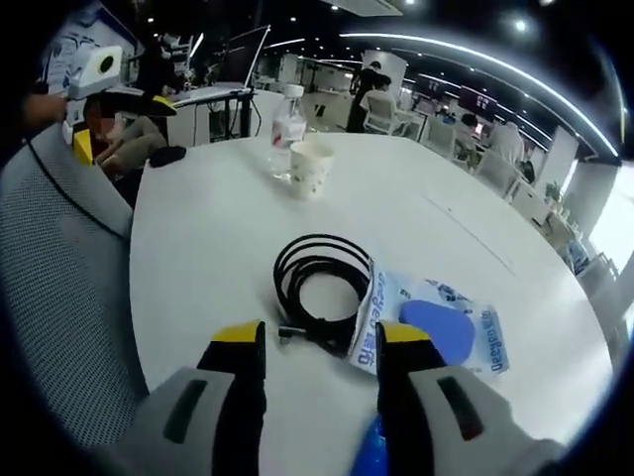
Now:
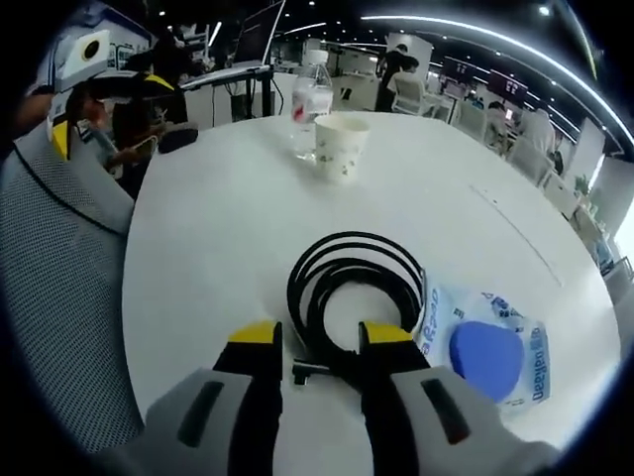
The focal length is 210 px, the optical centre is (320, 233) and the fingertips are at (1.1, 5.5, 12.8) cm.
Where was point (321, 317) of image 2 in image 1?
[298, 295]
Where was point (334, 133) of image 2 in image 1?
[305, 158]
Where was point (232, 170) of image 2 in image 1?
[219, 186]
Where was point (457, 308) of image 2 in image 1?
[403, 289]
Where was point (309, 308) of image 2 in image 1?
[289, 288]
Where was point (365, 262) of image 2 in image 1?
[329, 258]
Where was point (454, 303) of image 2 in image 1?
[399, 285]
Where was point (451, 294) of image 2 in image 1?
[396, 278]
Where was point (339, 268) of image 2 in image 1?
[309, 261]
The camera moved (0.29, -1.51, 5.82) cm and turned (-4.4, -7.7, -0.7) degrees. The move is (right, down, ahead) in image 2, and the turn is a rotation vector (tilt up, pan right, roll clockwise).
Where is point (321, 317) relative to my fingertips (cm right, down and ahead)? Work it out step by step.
Match in image 1: (298, 295)
Lens distortion: small
Corrected for the turn = (298, 295) rotated by (4.4, 7.7, 0.7) degrees = (326, 277)
Parallax in y = 277 − 317 = -40 px
Pixels from centre = 277 − 233 = 44 px
Depth = (focal length × move down − pixels from centre × move ahead) / parallax = (210 × (-1.51) − 44 × 5.82) / (-40) = (-317.1 − 256.08) / (-40) = -573.18 / (-40) = 14.3 cm
Right of the camera ≈ 0.1 cm
Down from the camera ≈ 6.1 cm
From the fingertips = (right, down, depth) − fingertips = (0.1, 6.1, 14.3) − (1.1, 5.5, 12.8) = (-1.0, 0.6, 1.5) cm
Between the fingers? no
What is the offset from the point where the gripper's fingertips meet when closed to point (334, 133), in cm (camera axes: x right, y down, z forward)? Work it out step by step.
Match in image 1: (305, 158)
Lens distortion: small
Corrected for the turn = (305, 158) rotated by (4.4, 7.7, 0.7) degrees = (334, 139)
Parallax in y = 139 − 133 = 6 px, too small to triangulate
Depth ≈ 22.4 cm
Right of the camera ≈ 1.6 cm
Down from the camera ≈ -11.7 cm
From the fingertips = (right, down, depth) − fingertips = (1.6, -11.7, 22.4) − (1.1, 5.5, 12.8) = (0.5, -17.2, 9.6) cm
Between the fingers? no
